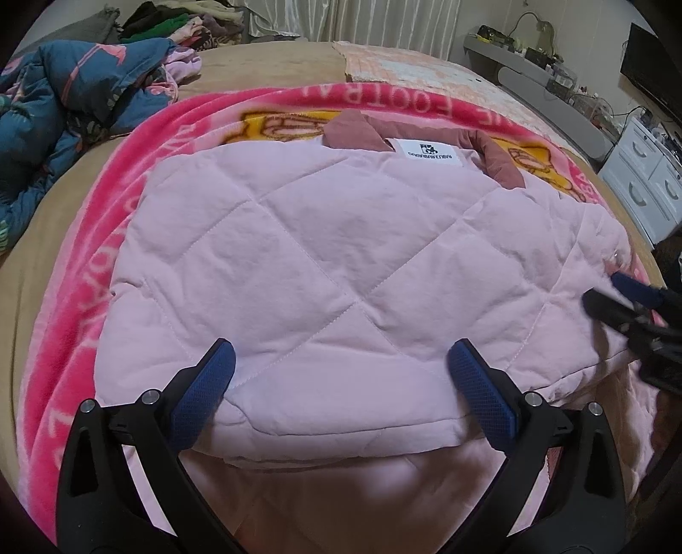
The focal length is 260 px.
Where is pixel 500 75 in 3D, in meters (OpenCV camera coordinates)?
(1.265, -1.555, 1.337)

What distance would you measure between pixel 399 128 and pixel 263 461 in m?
0.344

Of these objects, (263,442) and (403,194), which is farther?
(403,194)

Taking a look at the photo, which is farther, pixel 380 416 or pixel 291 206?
pixel 291 206

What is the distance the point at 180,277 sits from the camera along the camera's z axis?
0.344 feet

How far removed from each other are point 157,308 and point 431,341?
12.0 centimetres

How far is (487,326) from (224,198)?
14.3 centimetres

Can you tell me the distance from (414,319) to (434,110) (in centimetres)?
42.4

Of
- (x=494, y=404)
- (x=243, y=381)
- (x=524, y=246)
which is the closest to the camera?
(x=494, y=404)

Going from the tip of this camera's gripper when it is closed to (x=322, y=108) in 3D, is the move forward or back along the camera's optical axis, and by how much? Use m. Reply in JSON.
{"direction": "forward", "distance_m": 0.209}

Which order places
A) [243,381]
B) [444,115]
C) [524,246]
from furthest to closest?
[444,115] > [524,246] > [243,381]

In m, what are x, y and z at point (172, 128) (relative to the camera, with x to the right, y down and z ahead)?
(-0.250, -0.213, 0.288)

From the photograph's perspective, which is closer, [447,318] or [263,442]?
[263,442]

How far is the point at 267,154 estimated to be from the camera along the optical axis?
5.81 inches

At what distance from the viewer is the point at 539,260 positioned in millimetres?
120

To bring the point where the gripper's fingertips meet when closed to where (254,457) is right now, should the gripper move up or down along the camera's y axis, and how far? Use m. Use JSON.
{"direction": "down", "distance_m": 0.036}

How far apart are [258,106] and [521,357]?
411 mm

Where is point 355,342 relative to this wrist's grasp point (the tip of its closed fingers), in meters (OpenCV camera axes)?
(0.006, -0.007, -0.031)

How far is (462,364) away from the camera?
90 millimetres

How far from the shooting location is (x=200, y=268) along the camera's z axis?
4.21 inches

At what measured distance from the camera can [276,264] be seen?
0.359 feet

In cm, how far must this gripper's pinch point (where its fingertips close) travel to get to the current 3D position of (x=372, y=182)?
8.6

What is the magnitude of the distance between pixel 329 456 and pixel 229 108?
0.416m

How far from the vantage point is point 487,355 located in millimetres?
98

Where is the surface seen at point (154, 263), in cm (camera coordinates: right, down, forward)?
(-9.2, -0.4, 10.7)

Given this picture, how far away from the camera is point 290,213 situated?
12.2 cm

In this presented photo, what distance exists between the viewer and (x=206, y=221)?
11.9 cm
